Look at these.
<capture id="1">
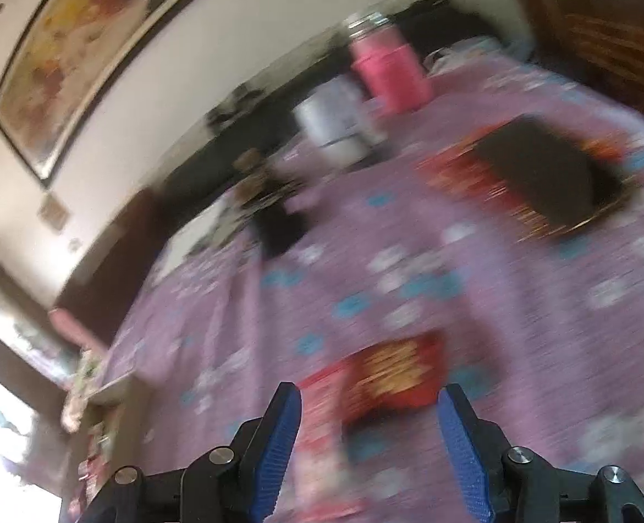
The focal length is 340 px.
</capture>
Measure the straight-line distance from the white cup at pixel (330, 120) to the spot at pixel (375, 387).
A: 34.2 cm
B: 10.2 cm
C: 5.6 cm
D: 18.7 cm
A
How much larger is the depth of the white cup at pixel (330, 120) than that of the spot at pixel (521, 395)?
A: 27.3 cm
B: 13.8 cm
A
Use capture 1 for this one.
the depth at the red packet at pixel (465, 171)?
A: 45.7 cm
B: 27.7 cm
B
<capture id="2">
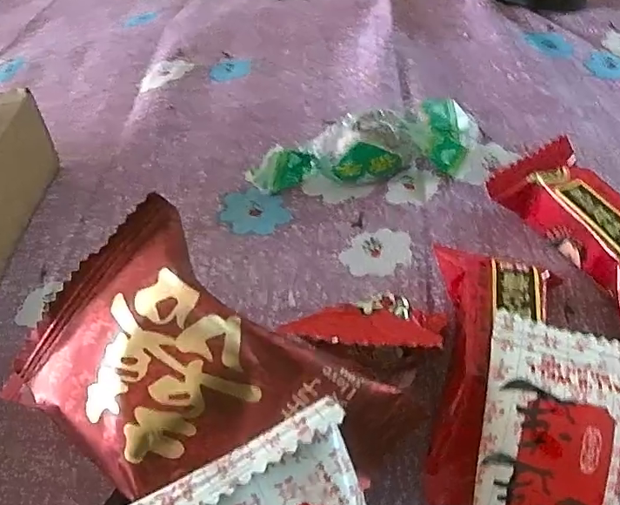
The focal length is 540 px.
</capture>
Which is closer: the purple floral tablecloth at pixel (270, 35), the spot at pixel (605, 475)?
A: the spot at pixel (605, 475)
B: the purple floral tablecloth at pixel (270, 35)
A
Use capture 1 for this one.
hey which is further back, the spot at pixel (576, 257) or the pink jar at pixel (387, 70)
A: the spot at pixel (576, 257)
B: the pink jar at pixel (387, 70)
B
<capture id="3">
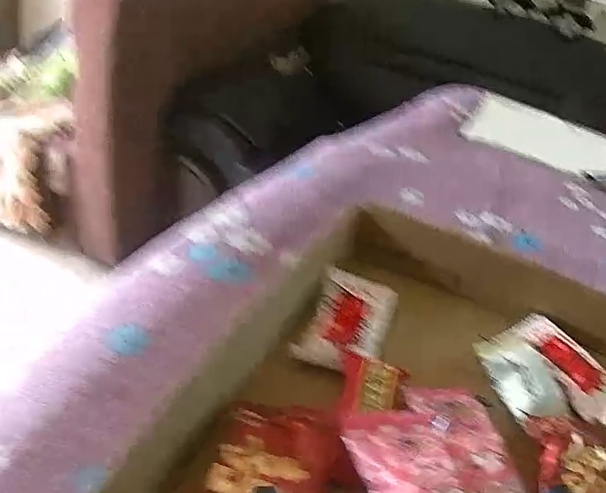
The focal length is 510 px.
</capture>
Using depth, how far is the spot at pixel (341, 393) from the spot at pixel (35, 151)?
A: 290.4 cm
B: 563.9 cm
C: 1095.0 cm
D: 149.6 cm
D
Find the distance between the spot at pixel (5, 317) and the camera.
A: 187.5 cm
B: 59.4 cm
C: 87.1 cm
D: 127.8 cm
D
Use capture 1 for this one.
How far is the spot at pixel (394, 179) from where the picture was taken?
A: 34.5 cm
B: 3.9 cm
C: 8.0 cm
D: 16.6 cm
A
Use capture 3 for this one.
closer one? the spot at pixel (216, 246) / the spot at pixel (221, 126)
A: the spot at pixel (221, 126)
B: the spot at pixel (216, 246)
B
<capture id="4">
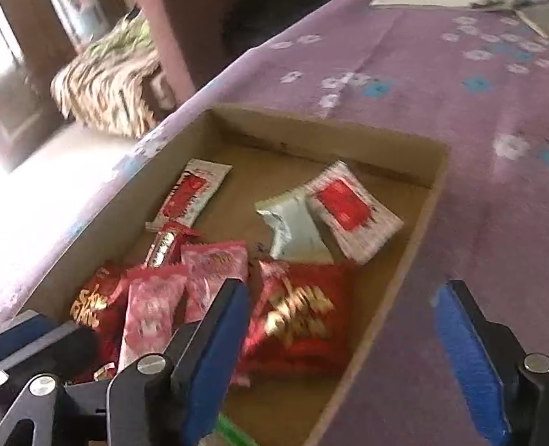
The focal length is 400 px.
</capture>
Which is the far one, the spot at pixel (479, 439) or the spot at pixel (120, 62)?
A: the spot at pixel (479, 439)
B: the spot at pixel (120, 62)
B
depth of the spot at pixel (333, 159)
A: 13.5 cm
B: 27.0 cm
B
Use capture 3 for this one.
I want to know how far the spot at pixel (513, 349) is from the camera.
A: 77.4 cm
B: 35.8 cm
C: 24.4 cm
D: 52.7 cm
C
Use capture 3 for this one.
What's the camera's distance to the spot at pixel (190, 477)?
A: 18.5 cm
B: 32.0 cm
A
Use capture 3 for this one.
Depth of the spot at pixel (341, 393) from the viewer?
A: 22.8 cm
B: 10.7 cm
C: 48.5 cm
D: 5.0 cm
A
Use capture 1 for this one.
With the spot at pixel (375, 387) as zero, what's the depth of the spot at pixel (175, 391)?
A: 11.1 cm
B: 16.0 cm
B
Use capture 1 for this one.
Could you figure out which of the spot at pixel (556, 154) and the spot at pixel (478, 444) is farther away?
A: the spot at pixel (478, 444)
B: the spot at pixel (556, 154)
B
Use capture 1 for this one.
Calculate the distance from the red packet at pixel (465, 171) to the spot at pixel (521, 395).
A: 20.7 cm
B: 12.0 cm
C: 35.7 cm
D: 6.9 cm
A
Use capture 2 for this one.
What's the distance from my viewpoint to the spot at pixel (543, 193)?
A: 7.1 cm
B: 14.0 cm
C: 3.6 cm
B
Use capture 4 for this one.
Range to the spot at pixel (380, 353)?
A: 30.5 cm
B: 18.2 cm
B
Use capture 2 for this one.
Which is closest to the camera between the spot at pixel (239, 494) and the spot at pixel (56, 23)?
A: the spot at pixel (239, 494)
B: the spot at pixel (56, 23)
A
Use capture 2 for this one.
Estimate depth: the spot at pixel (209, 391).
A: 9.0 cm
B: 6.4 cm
A
